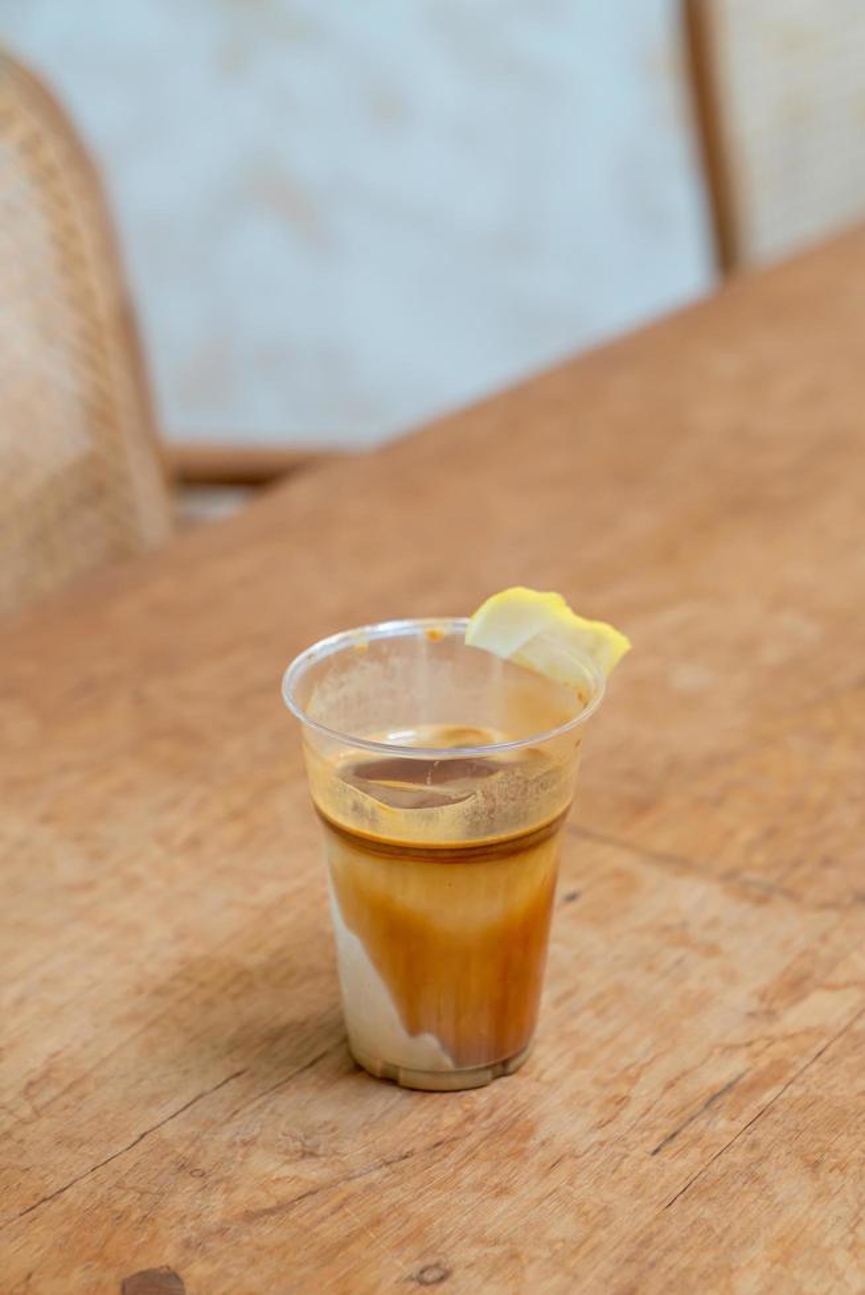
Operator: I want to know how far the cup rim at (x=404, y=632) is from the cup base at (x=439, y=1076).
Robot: 13.7cm.
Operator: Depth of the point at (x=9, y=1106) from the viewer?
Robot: 73.7cm.
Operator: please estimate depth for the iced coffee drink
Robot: 71.1cm.
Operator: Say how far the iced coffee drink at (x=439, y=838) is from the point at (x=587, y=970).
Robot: 11.2cm.
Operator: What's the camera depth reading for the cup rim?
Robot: 78.1cm.
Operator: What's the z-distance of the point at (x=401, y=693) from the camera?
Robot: 78.2cm.
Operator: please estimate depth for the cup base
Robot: 74.0cm.
